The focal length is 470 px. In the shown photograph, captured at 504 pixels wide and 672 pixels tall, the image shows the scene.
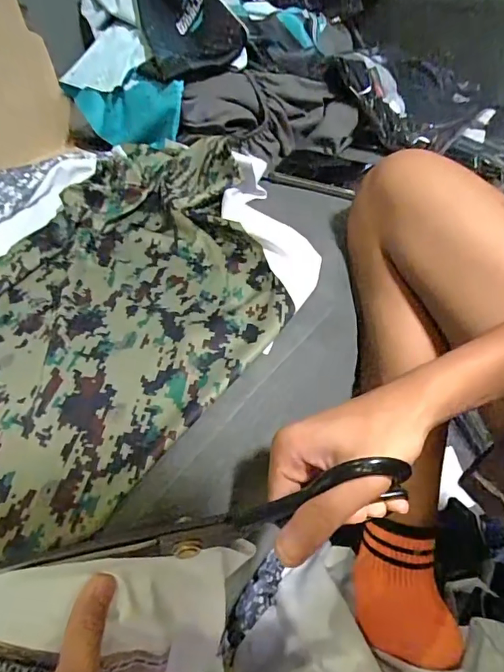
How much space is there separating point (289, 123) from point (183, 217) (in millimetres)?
217

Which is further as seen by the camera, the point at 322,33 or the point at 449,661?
the point at 322,33

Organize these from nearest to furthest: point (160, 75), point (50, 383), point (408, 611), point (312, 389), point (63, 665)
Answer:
1. point (63, 665)
2. point (50, 383)
3. point (312, 389)
4. point (408, 611)
5. point (160, 75)

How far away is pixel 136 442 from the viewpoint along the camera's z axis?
12.12 inches

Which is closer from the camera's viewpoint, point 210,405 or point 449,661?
point 210,405

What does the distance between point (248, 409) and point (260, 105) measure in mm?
402

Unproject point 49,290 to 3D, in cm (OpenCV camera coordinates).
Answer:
(-18.5, -4.1, 42.6)

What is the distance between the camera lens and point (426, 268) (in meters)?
0.416

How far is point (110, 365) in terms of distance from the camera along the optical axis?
356 mm

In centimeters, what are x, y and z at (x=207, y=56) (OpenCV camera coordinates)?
(-5.3, -33.5, 56.0)

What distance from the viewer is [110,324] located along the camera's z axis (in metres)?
0.390

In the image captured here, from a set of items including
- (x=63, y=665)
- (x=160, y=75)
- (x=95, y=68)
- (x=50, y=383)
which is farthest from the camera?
(x=95, y=68)

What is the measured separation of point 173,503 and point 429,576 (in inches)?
11.34

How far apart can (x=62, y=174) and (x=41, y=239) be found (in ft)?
0.385

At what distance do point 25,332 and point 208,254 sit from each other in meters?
0.174

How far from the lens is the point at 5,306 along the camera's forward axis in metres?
0.407

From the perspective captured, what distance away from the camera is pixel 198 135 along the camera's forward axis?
0.565m

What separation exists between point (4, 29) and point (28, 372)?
1.483ft

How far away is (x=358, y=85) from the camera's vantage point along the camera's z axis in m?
0.584

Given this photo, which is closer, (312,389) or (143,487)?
(143,487)

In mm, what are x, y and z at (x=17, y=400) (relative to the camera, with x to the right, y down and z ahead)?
(-167, 46, 334)

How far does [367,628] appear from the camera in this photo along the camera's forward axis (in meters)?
0.443

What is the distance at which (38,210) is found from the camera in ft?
1.775
